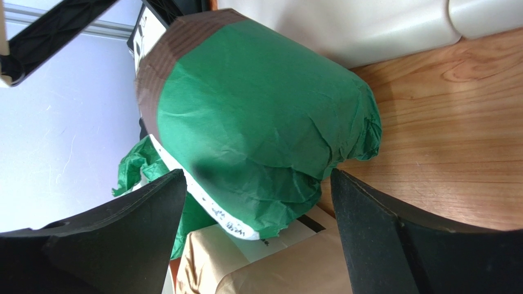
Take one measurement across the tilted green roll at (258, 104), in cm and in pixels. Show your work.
Physical span ≈ 9.7 cm
Edge pixels: (188, 171), (313, 52)
Span in pixels = √((313 - 188)² + (171 - 52)²) = 173 px
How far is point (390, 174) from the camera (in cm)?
17.9
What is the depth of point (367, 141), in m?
0.15
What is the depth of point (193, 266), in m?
0.18
